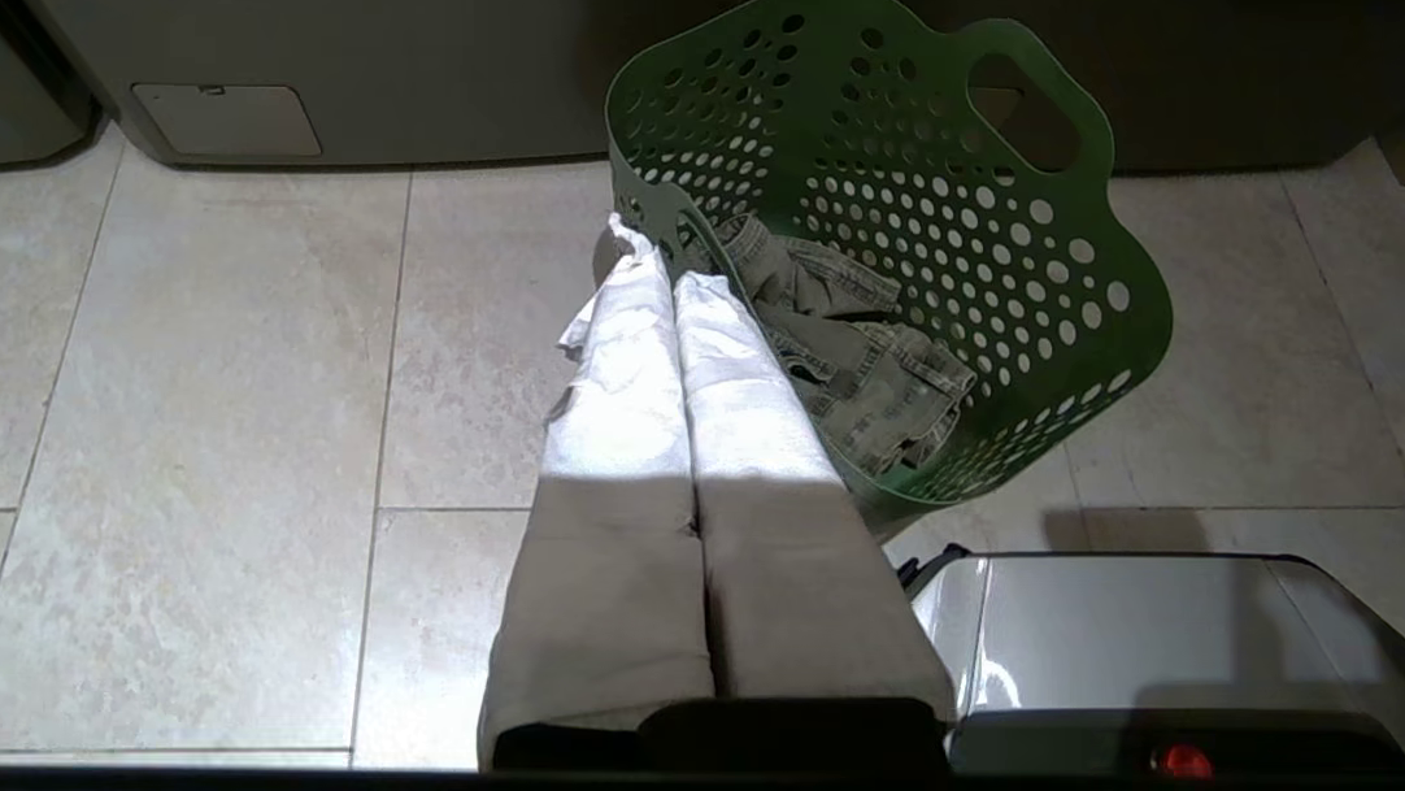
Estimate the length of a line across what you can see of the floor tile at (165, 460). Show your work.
Real size ≈ 32.3 cm
Endpoints: (42, 447), (374, 482)
Size in pixels = sqrt((374 - 42)^2 + (482 - 447)^2) = 334 px
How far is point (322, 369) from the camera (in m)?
0.836
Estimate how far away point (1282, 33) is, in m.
0.740
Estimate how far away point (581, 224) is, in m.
0.914
